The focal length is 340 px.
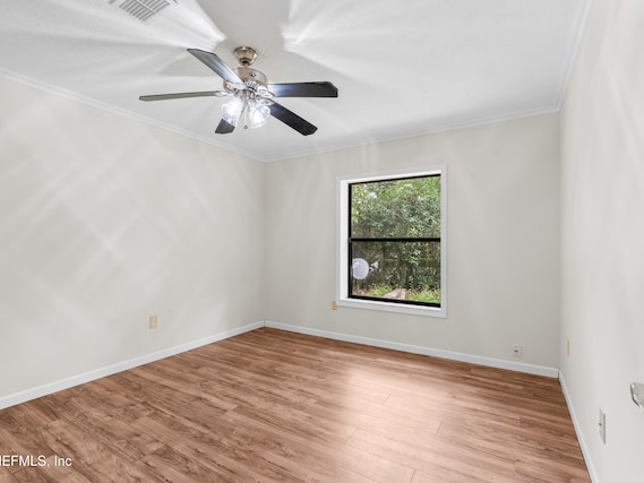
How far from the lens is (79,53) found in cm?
213

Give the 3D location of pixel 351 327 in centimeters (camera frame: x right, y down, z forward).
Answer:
(34, 101, 404)

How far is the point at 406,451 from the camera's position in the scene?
1953 millimetres

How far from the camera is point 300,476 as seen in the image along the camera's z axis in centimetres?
172

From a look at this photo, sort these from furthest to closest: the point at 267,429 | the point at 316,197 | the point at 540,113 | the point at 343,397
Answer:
the point at 316,197 → the point at 540,113 → the point at 343,397 → the point at 267,429

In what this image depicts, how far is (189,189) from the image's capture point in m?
3.66

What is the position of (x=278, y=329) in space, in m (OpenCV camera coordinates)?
(-0.58, 1.18, 4.55)

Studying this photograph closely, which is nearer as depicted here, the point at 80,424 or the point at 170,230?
the point at 80,424

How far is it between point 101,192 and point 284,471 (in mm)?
2612

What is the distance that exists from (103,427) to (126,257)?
57.7 inches

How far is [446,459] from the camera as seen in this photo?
1889 mm

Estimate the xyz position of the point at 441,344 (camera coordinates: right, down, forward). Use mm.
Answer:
(1212, 1047, 3522)

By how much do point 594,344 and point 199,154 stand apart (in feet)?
12.2

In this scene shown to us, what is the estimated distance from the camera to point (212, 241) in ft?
12.9

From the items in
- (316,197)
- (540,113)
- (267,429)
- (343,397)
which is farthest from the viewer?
(316,197)

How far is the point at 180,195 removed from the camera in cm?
356

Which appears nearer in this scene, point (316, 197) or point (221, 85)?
point (221, 85)

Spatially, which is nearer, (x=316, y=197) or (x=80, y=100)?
(x=80, y=100)

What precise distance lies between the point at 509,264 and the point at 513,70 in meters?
1.65

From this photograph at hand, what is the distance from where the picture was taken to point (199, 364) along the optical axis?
128 inches

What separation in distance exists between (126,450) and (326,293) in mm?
2672

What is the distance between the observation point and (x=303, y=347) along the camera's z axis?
3805mm

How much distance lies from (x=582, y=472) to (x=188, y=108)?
3.67 m
